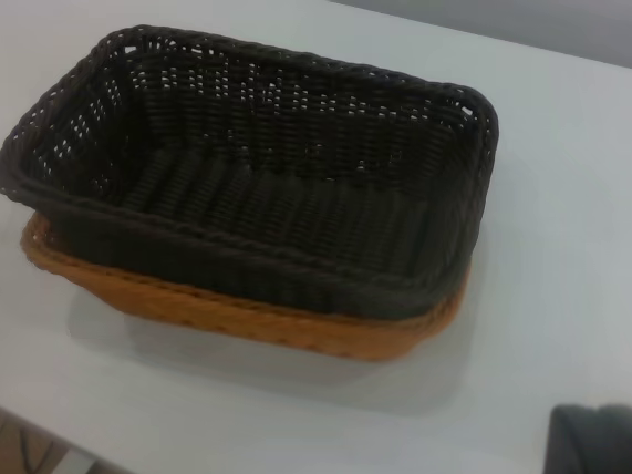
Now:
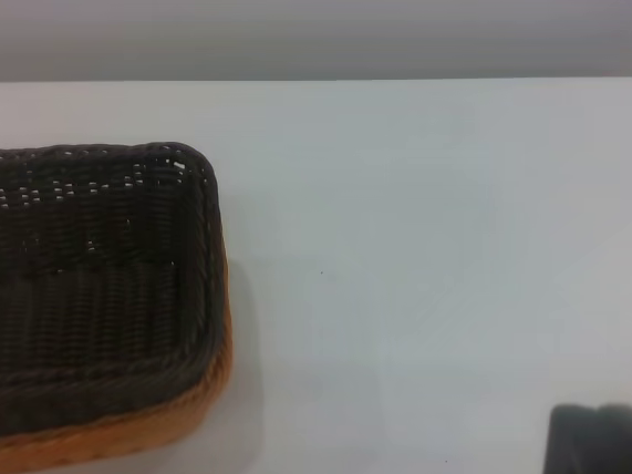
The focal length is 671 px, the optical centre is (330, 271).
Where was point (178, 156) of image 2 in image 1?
[469, 102]
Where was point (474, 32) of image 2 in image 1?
out of view
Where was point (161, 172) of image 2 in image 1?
[447, 112]
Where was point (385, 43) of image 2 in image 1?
out of view
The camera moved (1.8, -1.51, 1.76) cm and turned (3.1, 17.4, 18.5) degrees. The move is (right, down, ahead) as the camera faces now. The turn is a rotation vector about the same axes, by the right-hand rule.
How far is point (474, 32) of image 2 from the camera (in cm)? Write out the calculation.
In image 1: out of view, so can't triangulate
Depth ≈ 71.1 cm
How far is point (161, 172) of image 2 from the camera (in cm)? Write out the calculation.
In image 1: (447, 112)
Lens distortion: small
Without the rotation = (447, 112) rotated by (-3.1, -17.4, -18.5) degrees = (194, 153)
Shift in x = 194 − 161 = 33 px
Pixels from centre = 194 − 330 = -136 px
Depth = (focal length × move right − pixels from centre × move ahead) / shift = (671 × 1.8 − (-136) × 1.76) / 33 = (1207.8 − (-239.36)) / 33 = 1447.16 / 33 = 43.9 cm
